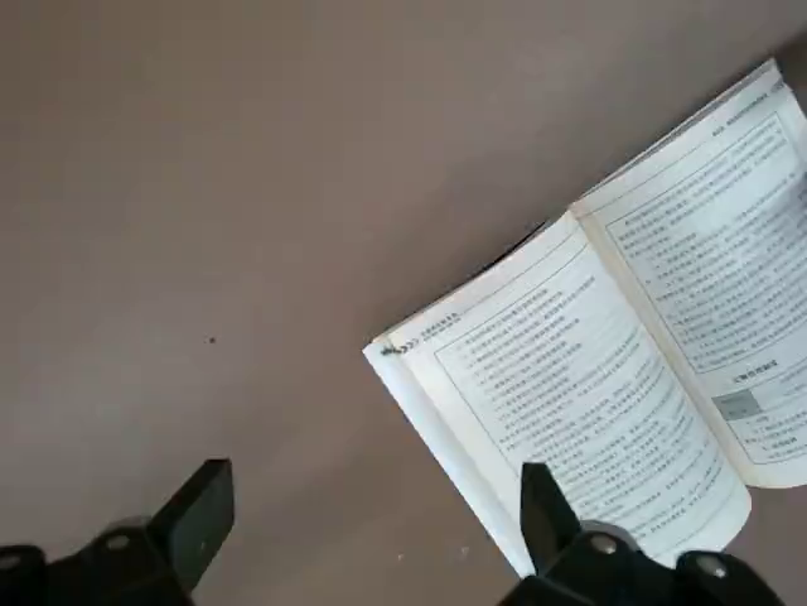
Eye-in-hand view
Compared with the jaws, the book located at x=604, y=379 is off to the right.
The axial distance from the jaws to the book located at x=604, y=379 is 14.5 centimeters.
